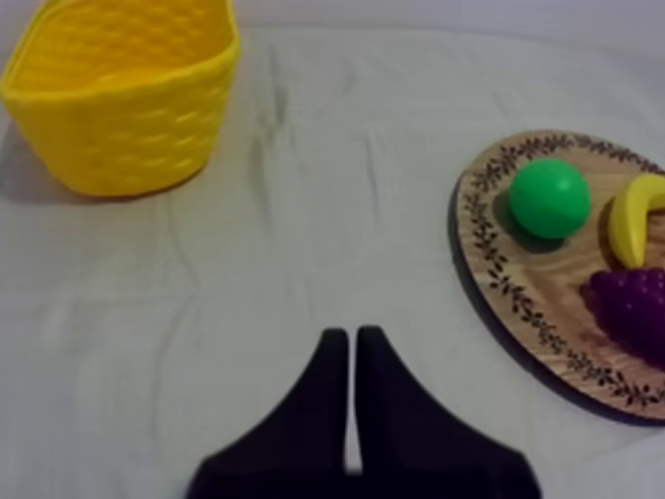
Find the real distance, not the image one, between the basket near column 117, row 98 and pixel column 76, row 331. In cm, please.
Around 16 centimeters, point to point.
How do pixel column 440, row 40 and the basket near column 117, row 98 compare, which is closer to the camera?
The basket near column 117, row 98 is the nearer one.
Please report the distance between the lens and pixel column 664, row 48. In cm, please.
I'd estimate 74 centimeters.
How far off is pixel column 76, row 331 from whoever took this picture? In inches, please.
Pixel column 76, row 331 sits about 13 inches away.
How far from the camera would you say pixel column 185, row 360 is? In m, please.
I'd estimate 0.32 meters.
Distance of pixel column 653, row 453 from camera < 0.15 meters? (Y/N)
N
